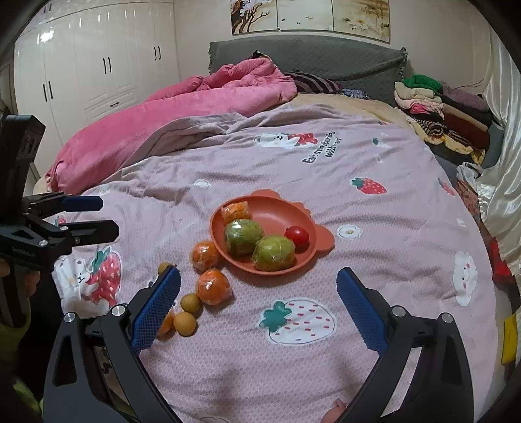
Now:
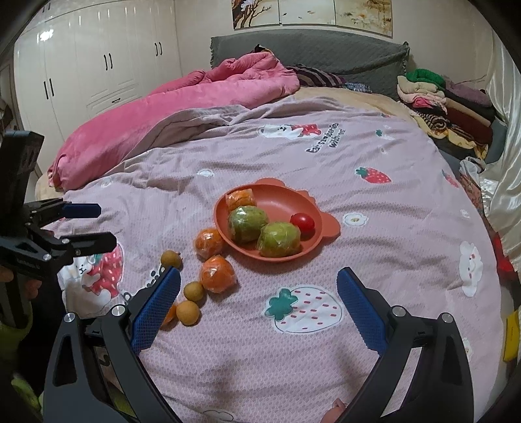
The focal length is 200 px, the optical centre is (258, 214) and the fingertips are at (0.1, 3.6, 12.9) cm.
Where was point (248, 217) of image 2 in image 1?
[244, 231]
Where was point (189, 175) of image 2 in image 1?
[185, 186]
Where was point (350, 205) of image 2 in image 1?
[344, 217]
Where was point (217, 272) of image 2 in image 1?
[213, 285]
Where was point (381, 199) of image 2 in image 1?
[376, 210]
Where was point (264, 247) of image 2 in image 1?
[259, 261]
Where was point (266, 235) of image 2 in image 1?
[260, 249]
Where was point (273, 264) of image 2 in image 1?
[268, 277]
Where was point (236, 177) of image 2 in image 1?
[232, 188]
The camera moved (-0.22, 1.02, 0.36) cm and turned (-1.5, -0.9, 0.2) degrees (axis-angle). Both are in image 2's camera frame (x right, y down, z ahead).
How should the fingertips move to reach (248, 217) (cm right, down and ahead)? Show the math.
Match in image 1: (244, 231)
Lens distortion: small
With the camera's turn undone = (244, 231) rotated by (1.5, 0.9, -0.2) degrees = (247, 226)
Disparity in y = 226 − 217 = 9 px, too small to triangulate
Depth by eye ≈ 23.4 cm
Right of the camera = (x − centre x) × depth ÷ focal length = (248 − 258) × 23.4 ÷ 200 = -1.2 cm
Down from the camera = (y − centre y) × depth ÷ focal length = (217 − 214) × 23.4 ÷ 200 = 0.4 cm
Offset = (right, down, depth) − fingertips = (-1.2, 0.4, 23.4) − (0.1, 3.6, 12.9) = (-1.3, -3.2, 10.5) cm
Between the fingers? no
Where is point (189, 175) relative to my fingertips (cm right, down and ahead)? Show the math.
Match in image 1: (185, 186)
Lens distortion: small
With the camera's turn undone = (185, 186) rotated by (1.5, 0.9, -0.2) degrees = (188, 181)
Disparity in y = 181 − 175 = 6 px, too small to triangulate
Depth by eye ≈ 33.4 cm
Right of the camera ≈ -12.1 cm
Down from the camera ≈ -6.8 cm
Offset = (right, down, depth) − fingertips = (-12.1, -6.8, 33.4) − (0.1, 3.6, 12.9) = (-12.2, -10.4, 20.5) cm
Between the fingers? no
